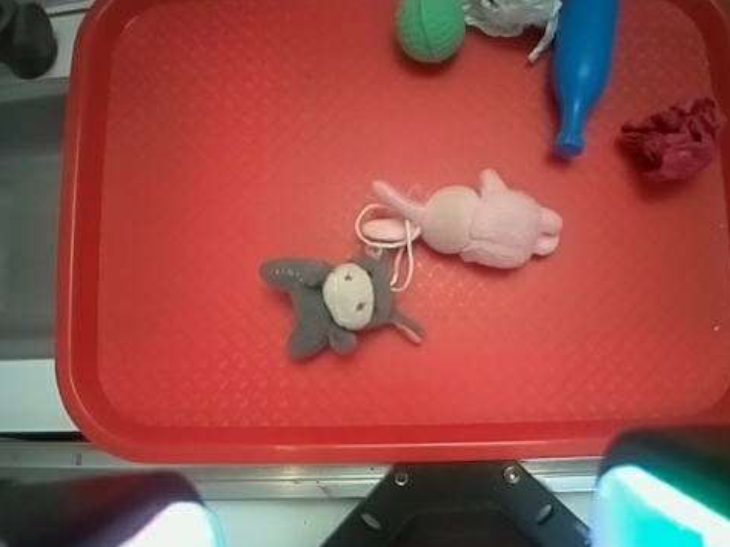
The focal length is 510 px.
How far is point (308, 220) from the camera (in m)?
0.29
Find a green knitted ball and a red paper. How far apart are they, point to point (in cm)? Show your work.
Green knitted ball: at (431, 23), depth ≈ 27.4 cm
Red paper: at (670, 139), depth ≈ 26.7 cm
Difference across the image ≈ 14.5 cm
Depth difference = 27.4 − 26.7 = 0.7 cm
Total distance = √(difference across the image² + depth difference²) = √(14.5² + 0.7²) = 14.5 cm
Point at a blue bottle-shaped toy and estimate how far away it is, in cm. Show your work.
Position in the image: (581, 56)
Edge pixels: (553, 61), (611, 67)
Size in pixels = √((611 − 553)² + (67 − 61)²) = 58 px
Actual size ≈ 3.3 cm
Depth = focal length × actual size ÷ size in pixels = 510 × 3.3 ÷ 58 = 29.0 cm
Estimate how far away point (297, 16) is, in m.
0.30
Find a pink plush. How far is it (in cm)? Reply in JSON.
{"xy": [486, 222], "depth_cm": 26.1}
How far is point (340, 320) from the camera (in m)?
0.27
